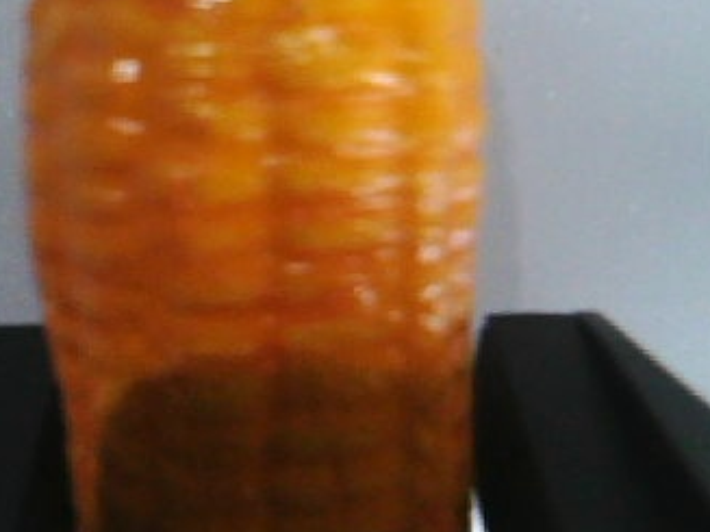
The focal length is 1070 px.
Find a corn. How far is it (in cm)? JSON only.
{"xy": [255, 122], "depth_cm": 8.2}
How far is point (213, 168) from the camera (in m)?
0.082
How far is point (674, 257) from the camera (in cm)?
13.6
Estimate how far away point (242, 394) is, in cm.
8.5
